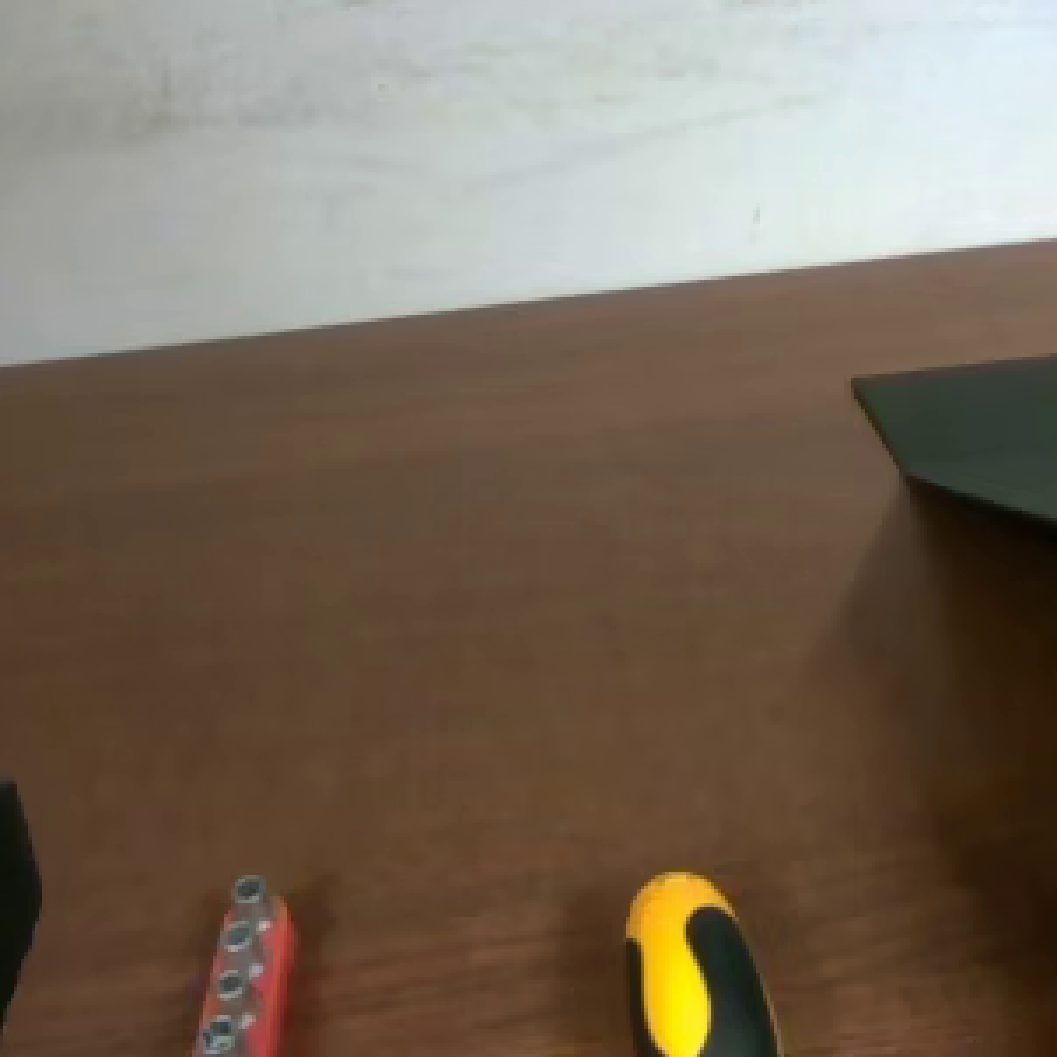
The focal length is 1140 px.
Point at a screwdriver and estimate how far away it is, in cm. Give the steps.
Position in the image: (694, 971)
Endpoints: (632, 971), (754, 961)
Span in the image = √((754 − 632)² + (971 − 961)²) = 122 px
True span ≈ 2.6 cm
Depth = focal length × true span / span in the image = 1140 × 2.6 / 122 = 24.3 cm
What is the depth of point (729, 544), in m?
0.426
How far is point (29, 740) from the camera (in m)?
0.367
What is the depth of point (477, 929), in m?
0.289
